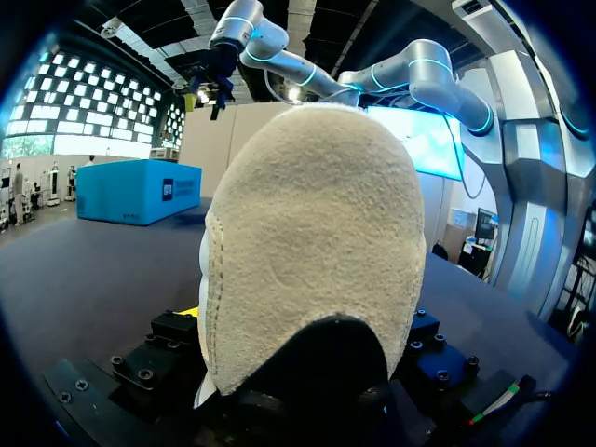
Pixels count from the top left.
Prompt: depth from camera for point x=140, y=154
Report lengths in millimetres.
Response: 4112 mm.

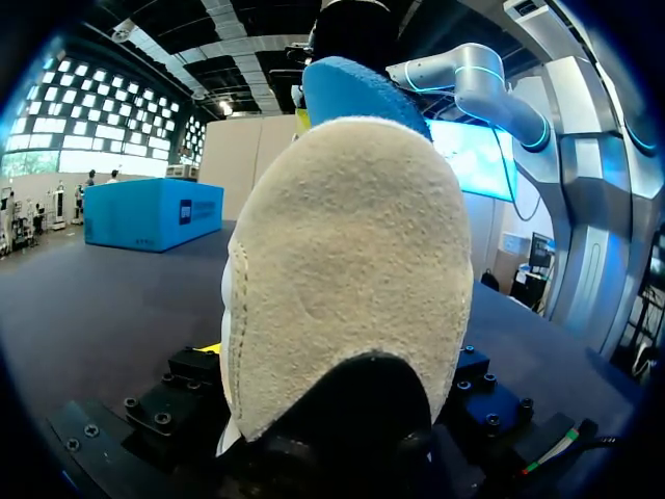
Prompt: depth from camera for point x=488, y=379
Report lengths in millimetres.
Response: 57 mm.

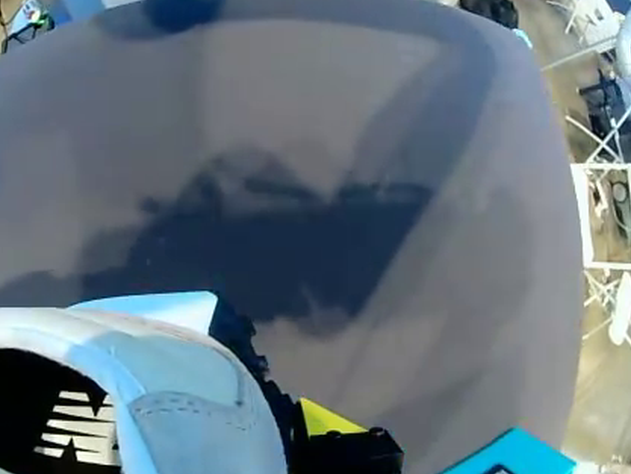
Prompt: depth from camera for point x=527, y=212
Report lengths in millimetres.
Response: 379 mm.

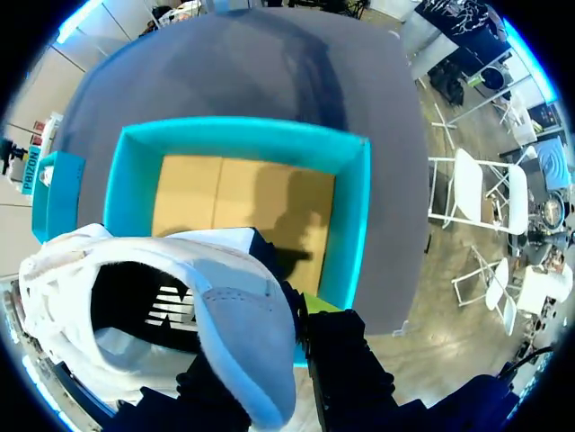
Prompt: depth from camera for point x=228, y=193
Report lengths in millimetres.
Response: 336 mm.

